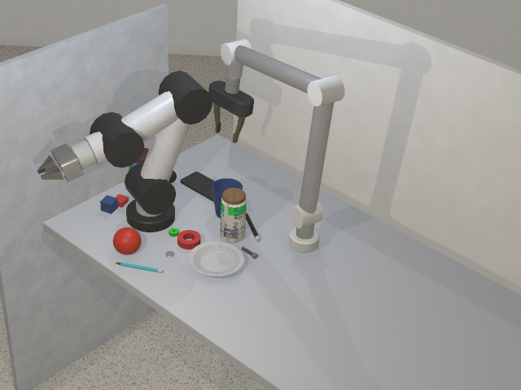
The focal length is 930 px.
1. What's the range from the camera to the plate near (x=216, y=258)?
approximately 7.9 feet
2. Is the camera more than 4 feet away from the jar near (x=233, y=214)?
yes
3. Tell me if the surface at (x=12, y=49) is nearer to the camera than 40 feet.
yes
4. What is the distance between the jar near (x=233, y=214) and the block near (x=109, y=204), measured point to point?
approximately 1.2 feet
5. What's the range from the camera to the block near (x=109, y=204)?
approximately 8.3 feet
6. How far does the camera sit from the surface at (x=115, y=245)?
approximately 7.8 feet
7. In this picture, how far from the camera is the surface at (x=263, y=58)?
approximately 7.9 feet
